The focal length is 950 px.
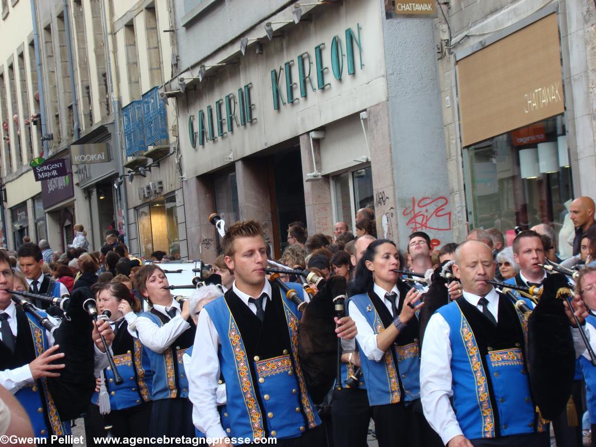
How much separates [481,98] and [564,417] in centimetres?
699

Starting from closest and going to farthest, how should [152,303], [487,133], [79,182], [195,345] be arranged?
1. [195,345]
2. [152,303]
3. [487,133]
4. [79,182]

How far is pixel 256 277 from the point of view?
17.3ft

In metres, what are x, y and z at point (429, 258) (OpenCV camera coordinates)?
(1.19, 0.31, 8.52)

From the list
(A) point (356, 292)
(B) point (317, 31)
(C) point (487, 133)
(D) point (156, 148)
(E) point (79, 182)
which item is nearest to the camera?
(A) point (356, 292)

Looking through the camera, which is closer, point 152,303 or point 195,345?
point 195,345

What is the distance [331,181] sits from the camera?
16703 millimetres

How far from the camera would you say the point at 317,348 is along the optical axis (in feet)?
17.0

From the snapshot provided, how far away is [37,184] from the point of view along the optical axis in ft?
118

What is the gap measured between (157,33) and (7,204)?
2003cm

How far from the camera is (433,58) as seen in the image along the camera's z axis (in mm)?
14211

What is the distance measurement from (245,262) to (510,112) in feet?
25.1

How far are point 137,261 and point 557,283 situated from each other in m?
8.53

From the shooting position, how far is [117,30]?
1032 inches

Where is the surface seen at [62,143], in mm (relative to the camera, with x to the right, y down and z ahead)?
(-8078, -2734, 32469)

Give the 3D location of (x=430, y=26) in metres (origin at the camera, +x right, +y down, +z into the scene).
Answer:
(1.99, -2.96, 14.19)

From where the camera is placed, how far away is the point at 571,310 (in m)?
4.98

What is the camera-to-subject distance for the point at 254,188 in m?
19.8

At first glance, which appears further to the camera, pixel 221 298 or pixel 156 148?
pixel 156 148

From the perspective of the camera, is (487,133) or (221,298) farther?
(487,133)

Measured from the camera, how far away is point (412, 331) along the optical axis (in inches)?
250

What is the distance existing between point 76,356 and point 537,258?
11.8 ft

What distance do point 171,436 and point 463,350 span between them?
2938 millimetres
